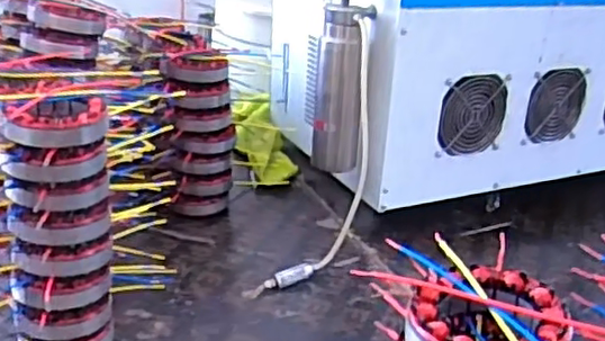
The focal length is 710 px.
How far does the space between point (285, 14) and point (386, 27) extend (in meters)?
0.28

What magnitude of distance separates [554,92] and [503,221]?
0.21 meters

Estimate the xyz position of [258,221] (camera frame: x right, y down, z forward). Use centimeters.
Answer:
(-6.2, 7.3, 103.5)

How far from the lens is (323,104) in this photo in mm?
924

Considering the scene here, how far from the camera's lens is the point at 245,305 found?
0.81m

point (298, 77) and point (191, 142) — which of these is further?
point (298, 77)

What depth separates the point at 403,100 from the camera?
2.953 ft

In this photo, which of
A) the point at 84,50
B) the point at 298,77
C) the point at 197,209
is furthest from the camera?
the point at 298,77

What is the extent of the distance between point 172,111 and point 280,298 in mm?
281

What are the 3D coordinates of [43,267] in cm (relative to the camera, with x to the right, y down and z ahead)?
(-23.3, 8.8, 66.5)

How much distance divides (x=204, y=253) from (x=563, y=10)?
575mm

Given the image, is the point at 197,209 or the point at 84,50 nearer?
the point at 84,50

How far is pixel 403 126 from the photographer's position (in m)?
0.92

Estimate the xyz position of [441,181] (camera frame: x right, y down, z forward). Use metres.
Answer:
(0.192, 0.016, 0.969)

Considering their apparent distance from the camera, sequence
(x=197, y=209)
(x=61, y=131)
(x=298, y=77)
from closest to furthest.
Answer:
(x=61, y=131), (x=197, y=209), (x=298, y=77)

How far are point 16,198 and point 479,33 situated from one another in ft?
1.92

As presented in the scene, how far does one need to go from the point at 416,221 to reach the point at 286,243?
0.702 feet

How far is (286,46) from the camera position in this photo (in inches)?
44.55

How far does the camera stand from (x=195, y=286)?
84.1 cm

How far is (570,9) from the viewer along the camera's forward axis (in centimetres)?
95.0

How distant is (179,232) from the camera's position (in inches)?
38.47

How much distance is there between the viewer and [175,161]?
948 mm
